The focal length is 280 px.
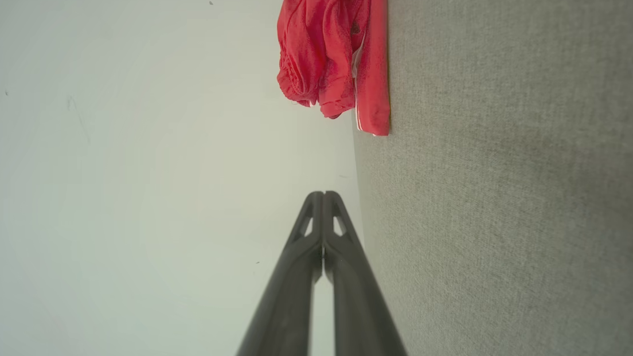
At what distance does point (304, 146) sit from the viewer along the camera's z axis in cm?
58.1

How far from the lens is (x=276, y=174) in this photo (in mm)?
596

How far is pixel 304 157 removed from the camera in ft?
1.929

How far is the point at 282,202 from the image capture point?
609 mm

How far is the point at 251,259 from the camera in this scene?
638 mm

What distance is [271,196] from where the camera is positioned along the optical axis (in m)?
0.604
